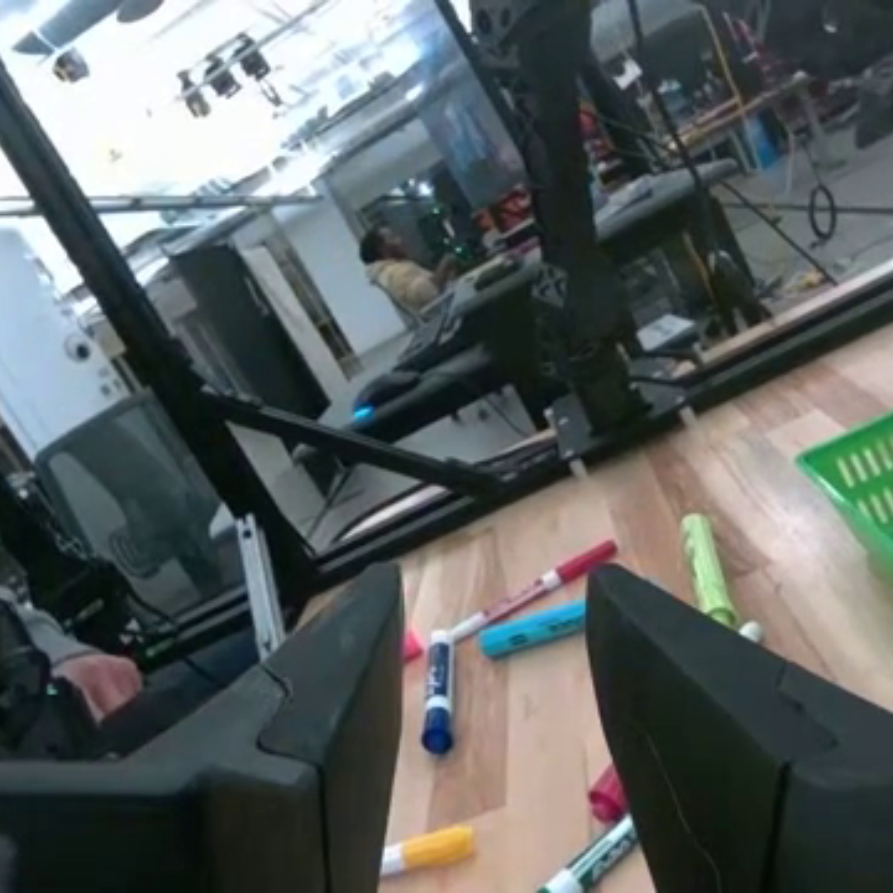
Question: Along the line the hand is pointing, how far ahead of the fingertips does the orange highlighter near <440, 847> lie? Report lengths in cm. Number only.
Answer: 19.4

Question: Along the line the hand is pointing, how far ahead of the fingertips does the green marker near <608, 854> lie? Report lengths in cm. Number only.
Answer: 14.9

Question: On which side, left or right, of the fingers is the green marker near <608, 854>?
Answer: right

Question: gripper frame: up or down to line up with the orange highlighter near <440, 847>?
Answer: down

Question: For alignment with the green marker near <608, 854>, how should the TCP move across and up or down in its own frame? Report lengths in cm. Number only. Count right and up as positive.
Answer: 6.6, -20.8

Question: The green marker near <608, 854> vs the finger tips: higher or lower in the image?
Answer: lower

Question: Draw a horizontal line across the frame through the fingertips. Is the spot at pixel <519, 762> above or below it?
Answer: below

